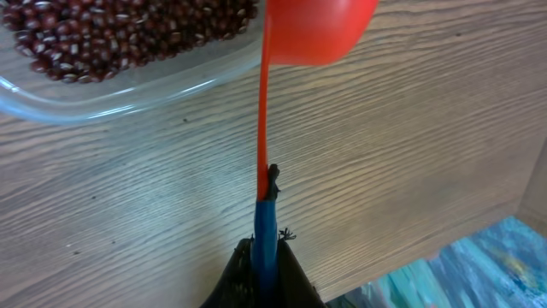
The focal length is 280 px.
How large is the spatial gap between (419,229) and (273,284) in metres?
0.427

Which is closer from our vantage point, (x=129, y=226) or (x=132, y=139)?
(x=132, y=139)

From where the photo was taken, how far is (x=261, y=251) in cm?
7.3

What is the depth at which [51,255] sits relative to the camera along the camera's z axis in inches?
9.71

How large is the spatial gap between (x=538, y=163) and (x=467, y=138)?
0.654ft

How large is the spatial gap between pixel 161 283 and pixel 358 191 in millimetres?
249

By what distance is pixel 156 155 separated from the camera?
0.766 ft

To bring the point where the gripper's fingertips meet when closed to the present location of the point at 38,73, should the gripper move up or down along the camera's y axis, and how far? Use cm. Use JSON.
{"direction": "up", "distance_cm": 7.6}

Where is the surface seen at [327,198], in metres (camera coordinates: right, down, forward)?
(0.066, 0.053, 0.324)

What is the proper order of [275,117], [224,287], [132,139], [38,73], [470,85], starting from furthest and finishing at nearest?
[470,85]
[275,117]
[132,139]
[38,73]
[224,287]

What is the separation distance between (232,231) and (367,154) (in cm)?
17.1

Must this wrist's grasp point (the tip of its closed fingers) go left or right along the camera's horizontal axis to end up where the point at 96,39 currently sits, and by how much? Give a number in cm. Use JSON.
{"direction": "left", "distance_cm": 9.8}

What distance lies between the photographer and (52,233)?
0.778 ft

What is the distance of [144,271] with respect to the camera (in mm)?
289

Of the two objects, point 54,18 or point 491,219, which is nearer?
point 54,18

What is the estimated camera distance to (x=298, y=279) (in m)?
0.066

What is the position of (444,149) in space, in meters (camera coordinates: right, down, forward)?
(0.221, -0.004, 0.349)

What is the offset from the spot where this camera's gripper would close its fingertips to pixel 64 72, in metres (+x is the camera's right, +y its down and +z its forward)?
(-0.112, -0.079, 0.054)

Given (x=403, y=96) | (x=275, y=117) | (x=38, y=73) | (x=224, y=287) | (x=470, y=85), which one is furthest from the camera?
(x=470, y=85)

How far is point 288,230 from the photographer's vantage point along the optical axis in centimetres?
32.8

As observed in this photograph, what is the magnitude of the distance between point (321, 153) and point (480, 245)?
0.626m

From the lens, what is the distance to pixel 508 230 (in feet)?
1.968

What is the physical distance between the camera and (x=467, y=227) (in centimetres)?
46.7

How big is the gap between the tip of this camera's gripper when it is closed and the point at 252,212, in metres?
0.206

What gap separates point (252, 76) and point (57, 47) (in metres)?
0.128

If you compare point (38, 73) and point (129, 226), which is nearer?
point (38, 73)

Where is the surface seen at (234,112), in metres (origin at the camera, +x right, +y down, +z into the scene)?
(-0.031, -0.034, 0.237)
